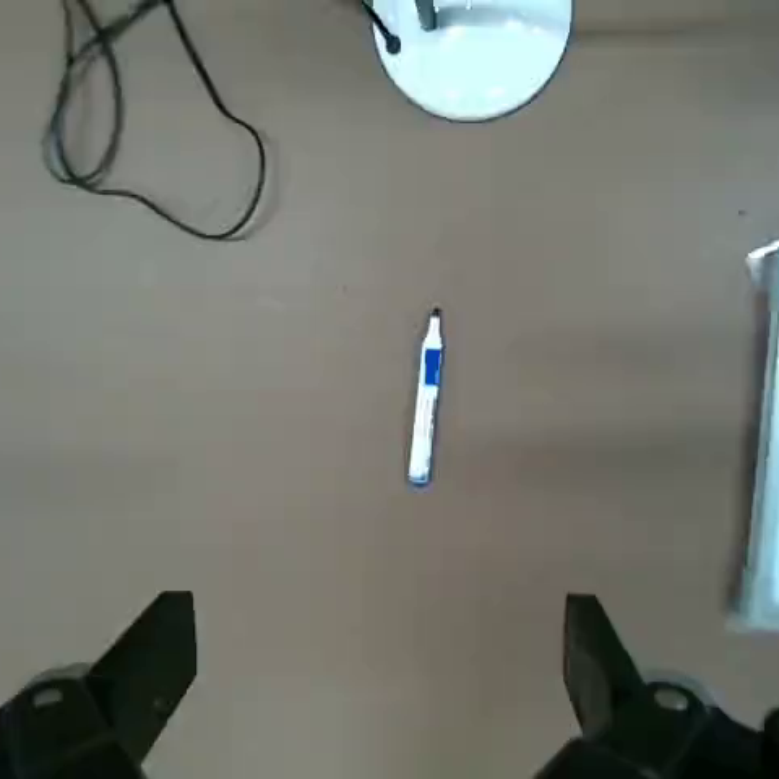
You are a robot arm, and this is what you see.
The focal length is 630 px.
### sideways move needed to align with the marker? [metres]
right: 0.013 m

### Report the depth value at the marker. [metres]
around 0.480 m

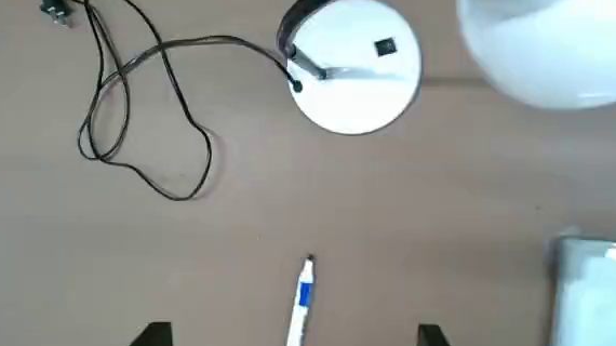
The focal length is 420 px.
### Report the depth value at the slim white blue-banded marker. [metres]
around 0.458 m

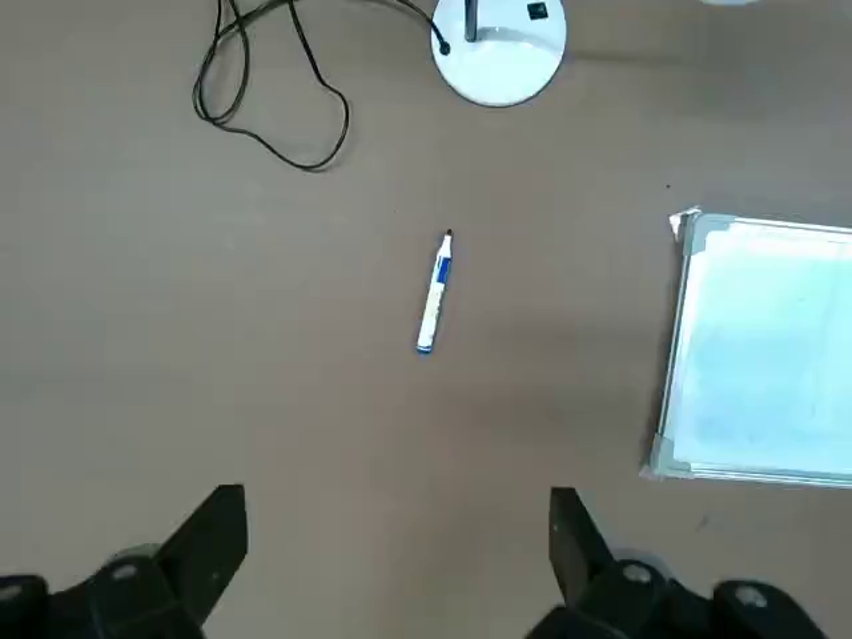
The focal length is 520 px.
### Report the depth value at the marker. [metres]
around 0.550 m

